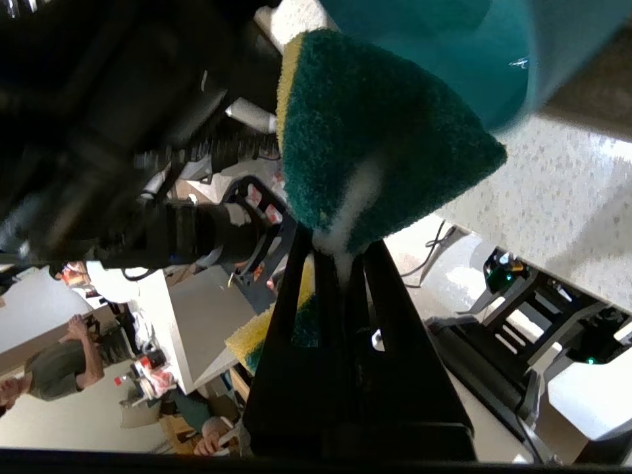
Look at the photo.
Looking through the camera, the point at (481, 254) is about 107 centimeters away.
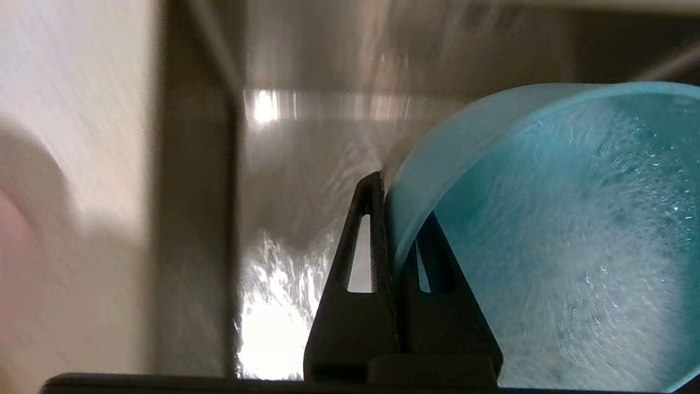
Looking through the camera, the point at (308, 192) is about 43 centimeters away.
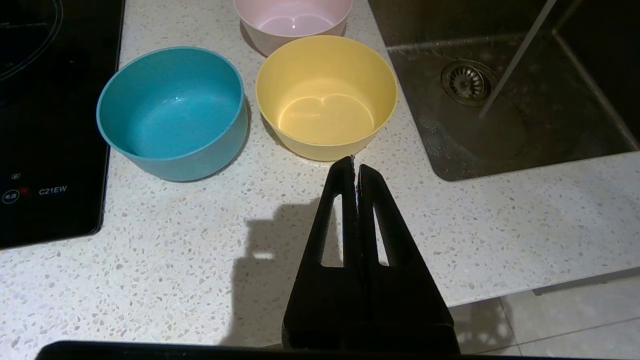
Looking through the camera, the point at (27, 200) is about 26 centimeters away.
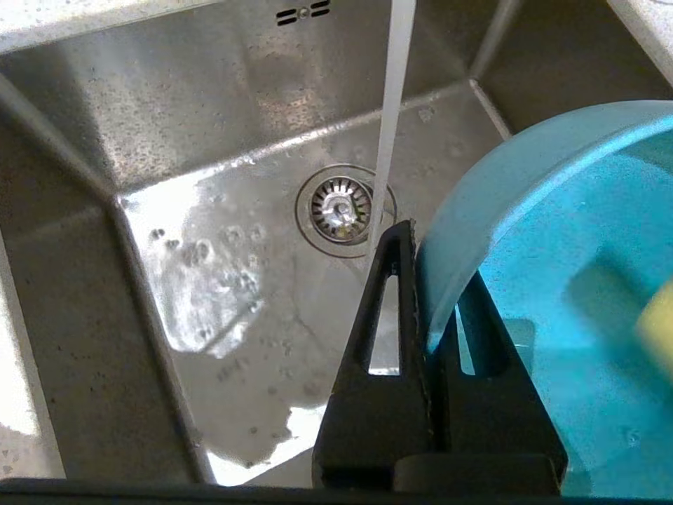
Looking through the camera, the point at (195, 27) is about 37 centimeters away.
